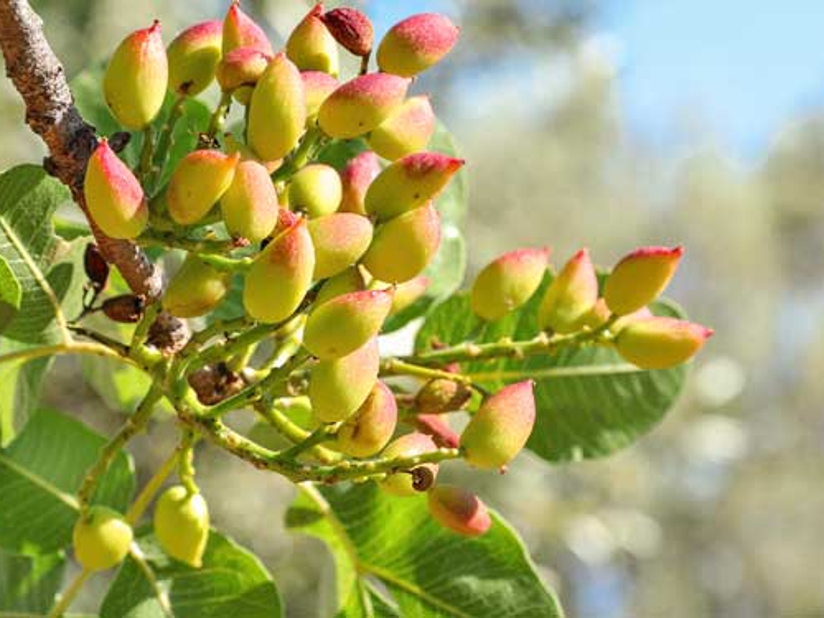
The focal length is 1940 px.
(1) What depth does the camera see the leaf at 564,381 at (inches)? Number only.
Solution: 18.1
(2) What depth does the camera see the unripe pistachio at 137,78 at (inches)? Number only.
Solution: 14.2
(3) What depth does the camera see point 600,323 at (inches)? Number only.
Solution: 16.0
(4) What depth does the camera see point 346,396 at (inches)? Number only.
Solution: 13.7
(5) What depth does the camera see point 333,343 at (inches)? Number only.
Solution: 13.6
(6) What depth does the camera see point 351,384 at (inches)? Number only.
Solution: 13.7
